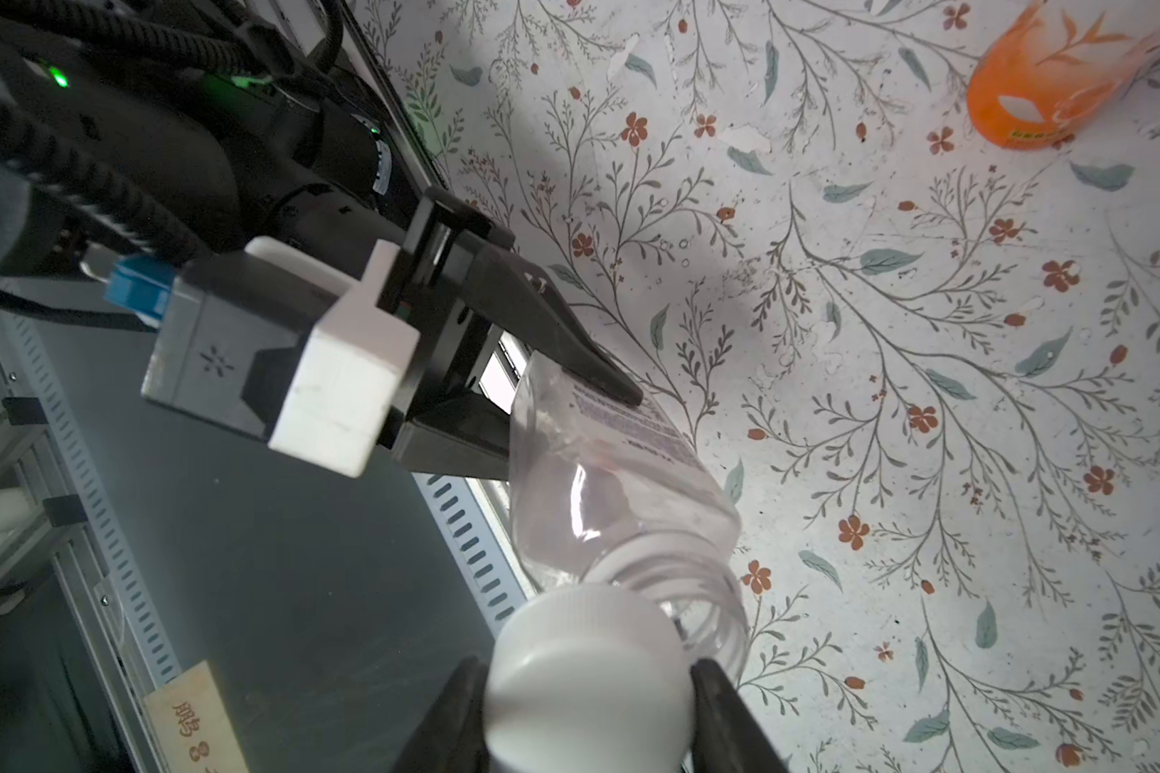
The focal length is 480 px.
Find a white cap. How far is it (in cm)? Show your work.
Pixel: (588, 710)
Edges: (484, 699), (693, 699)
Span in the image = 693 - 484 = 209 px
True span ≈ 3.5 cm
Depth = focal length · true span / span in the image = 480 · 3.5 / 209 = 8.0 cm
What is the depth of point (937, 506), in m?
0.277
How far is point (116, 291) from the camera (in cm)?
10.2
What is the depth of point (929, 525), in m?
0.278
